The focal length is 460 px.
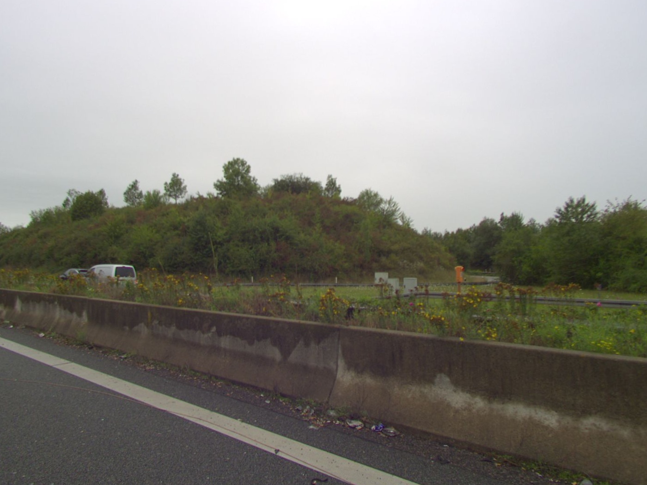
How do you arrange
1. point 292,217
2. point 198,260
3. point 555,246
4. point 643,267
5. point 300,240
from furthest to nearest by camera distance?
point 292,217 > point 300,240 > point 198,260 > point 555,246 > point 643,267

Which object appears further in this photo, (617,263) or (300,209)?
(300,209)

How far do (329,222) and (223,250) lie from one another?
705 inches

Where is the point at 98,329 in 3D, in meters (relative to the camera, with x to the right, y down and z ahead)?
(-4.04, 1.52, 7.87)

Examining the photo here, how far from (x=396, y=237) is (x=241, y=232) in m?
25.8

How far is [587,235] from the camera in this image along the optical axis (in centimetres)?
3729

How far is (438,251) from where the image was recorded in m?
79.0

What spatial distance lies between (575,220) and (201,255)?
4049 cm

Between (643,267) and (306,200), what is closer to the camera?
(643,267)

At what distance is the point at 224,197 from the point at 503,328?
75.5 metres

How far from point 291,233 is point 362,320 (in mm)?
56550

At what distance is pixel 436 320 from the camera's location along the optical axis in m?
4.78

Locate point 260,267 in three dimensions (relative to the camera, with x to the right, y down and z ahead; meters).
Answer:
(-7.99, 3.09, 57.62)

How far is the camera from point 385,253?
66602 millimetres

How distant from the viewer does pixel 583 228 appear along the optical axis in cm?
3961

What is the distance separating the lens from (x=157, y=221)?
6674cm

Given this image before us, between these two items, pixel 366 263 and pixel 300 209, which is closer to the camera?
pixel 366 263

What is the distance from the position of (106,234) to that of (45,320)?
202 feet

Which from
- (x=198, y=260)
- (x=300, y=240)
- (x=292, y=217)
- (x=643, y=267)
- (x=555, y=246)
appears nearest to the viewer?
(x=643, y=267)

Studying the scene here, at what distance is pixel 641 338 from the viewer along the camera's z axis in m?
3.77

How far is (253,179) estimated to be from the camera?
7877cm

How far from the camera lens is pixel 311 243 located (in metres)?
60.6

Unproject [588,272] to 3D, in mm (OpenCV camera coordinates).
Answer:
(21011, 2356, 39391)
